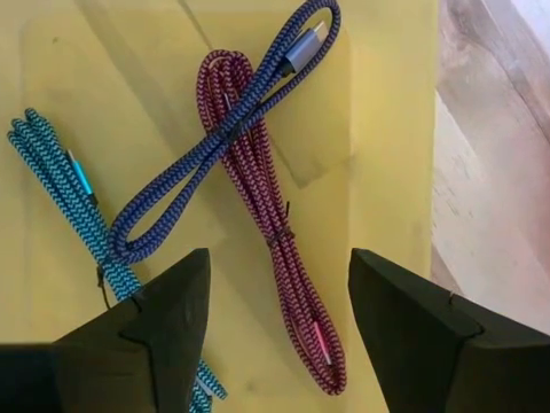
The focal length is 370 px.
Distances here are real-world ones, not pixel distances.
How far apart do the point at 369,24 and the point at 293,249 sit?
0.12 metres

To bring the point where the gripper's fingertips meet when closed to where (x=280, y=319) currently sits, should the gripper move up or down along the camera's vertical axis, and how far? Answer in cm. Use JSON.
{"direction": "down", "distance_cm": 4.0}

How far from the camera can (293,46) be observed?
16.0cm

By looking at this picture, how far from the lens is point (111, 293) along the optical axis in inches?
7.35

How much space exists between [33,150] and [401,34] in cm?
18.8

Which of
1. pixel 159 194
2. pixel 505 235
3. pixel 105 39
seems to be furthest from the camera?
pixel 505 235

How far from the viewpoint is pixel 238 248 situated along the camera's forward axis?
19.1 centimetres

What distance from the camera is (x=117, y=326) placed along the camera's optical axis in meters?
0.06

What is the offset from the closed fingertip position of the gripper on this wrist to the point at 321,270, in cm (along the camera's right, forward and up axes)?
(2.0, 8.5, -1.5)

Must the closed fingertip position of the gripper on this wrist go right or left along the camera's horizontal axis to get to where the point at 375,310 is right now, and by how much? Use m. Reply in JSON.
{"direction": "right", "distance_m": 0.020}

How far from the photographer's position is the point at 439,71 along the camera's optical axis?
196 millimetres

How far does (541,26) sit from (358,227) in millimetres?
141

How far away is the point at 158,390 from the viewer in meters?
0.06

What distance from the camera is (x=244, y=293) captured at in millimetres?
192

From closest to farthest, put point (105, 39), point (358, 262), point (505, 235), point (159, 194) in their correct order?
point (358, 262) < point (159, 194) < point (105, 39) < point (505, 235)

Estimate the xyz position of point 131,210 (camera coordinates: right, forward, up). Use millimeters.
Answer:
(-61, 154, -2)

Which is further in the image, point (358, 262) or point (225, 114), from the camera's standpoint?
point (225, 114)

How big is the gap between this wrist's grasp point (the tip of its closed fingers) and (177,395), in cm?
4.8

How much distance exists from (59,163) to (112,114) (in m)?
0.04

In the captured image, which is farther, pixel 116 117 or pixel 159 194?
pixel 116 117

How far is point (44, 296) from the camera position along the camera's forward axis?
0.18m

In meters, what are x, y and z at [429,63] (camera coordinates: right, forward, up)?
(0.079, 0.196, 0.073)

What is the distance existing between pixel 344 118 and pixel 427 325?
14.0 centimetres

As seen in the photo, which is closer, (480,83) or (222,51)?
(222,51)

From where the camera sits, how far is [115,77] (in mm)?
182

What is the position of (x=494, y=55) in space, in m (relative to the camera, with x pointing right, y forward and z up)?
(0.113, 0.198, 0.078)

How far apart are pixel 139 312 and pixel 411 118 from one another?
173 mm
